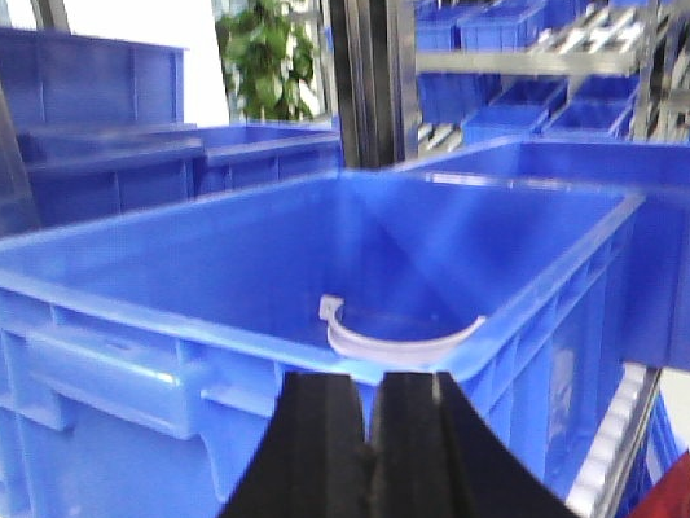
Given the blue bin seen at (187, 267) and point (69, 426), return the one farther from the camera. The blue bin seen at (187, 267) sits farther back.
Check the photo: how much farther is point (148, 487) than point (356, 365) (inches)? Point (148, 487) is farther by 3 inches.
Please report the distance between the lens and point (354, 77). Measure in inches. It's about 34 inches away.
